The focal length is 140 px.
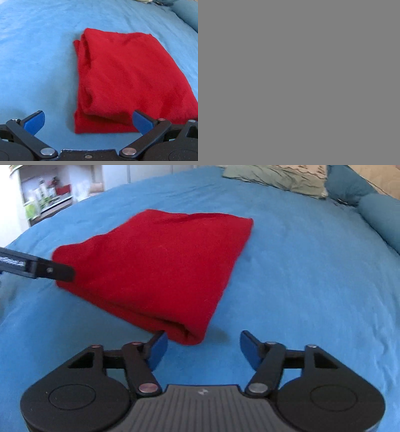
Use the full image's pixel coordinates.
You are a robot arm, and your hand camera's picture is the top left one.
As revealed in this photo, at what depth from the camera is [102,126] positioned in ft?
0.55

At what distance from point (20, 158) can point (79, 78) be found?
6.93 inches

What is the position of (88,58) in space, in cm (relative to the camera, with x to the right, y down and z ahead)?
(-1.9, -4.0, 24.7)

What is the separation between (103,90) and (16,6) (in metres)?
0.49

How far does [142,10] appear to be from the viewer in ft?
2.46

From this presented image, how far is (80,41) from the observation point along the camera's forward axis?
0.962ft

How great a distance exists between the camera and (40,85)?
7.55 inches

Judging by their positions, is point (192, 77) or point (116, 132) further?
point (192, 77)

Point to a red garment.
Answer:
(126, 77)

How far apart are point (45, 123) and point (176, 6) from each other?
1315 millimetres

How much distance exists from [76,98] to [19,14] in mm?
368

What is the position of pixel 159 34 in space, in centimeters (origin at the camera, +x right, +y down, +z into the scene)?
(23.5, -17.6, 47.5)

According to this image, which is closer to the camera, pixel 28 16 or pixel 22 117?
pixel 22 117

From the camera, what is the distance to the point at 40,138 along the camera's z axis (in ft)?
0.45

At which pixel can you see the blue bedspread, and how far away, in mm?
(15, 44), 249 mm

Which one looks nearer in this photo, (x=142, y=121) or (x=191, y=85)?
(x=142, y=121)

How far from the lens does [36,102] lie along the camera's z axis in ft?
0.56

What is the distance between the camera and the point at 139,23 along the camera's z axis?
1.675 ft

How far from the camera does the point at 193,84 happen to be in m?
0.29
